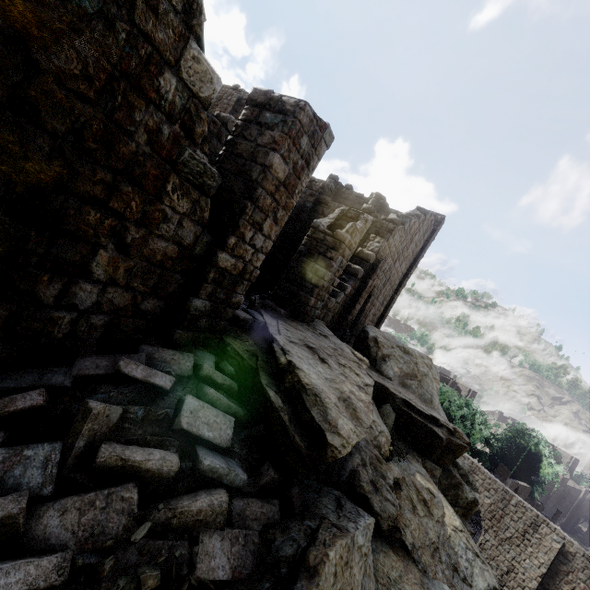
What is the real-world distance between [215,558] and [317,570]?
1164mm

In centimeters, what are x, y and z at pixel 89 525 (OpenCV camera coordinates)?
(-195, 218, 280)

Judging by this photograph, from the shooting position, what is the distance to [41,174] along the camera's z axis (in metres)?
3.05

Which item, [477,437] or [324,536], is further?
[477,437]

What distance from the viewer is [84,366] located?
13.5 ft

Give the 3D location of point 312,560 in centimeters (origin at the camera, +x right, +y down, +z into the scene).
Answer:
(21, 312, 346)

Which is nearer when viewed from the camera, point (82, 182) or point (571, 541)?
point (82, 182)

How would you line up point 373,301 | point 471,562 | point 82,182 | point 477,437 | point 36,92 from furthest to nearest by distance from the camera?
point 477,437 → point 373,301 → point 471,562 → point 82,182 → point 36,92

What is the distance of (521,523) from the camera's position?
21.6 m

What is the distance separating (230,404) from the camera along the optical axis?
4.93 meters

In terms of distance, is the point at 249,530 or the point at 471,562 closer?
the point at 249,530

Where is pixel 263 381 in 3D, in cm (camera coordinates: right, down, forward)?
(-59, 160, 549)

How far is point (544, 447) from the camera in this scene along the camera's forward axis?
42.7 meters

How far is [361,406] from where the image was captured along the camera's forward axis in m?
5.96

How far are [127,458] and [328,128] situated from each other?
6378mm

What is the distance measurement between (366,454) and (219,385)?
4.10m

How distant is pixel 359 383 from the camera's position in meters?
7.32

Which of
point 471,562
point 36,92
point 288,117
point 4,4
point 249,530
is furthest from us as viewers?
point 471,562

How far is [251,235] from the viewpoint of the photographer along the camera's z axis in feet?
18.7

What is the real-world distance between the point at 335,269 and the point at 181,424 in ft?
23.3

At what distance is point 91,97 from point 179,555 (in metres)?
4.74

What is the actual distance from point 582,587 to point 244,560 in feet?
91.5

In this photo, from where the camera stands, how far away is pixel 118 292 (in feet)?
14.5
